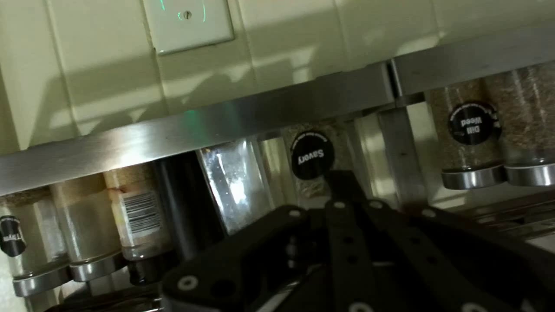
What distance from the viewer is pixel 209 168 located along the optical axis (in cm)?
22.2

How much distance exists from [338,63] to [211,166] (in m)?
0.14

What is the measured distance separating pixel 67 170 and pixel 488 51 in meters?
0.27

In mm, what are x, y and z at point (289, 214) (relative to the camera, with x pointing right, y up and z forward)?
(3, -21, 117)

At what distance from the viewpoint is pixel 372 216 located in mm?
119

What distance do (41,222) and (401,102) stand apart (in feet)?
0.99

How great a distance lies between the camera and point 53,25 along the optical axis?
0.28 m

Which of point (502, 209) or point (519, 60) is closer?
point (519, 60)

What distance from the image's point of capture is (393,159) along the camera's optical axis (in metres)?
0.28

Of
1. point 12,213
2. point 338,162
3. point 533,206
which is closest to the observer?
point 338,162

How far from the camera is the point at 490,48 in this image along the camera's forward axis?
191 mm

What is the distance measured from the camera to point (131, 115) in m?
0.28

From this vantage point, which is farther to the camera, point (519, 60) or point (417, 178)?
point (417, 178)

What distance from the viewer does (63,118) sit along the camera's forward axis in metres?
0.28

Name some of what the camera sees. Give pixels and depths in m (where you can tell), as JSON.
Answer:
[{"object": "glass jar", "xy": [236, 186]}, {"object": "Savory jar", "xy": [314, 158], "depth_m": 0.187}]

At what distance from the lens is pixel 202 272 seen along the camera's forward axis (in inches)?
3.50

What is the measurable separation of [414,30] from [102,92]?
280 mm

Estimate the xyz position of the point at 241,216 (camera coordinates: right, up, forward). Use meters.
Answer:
(-0.028, -0.043, 0.231)
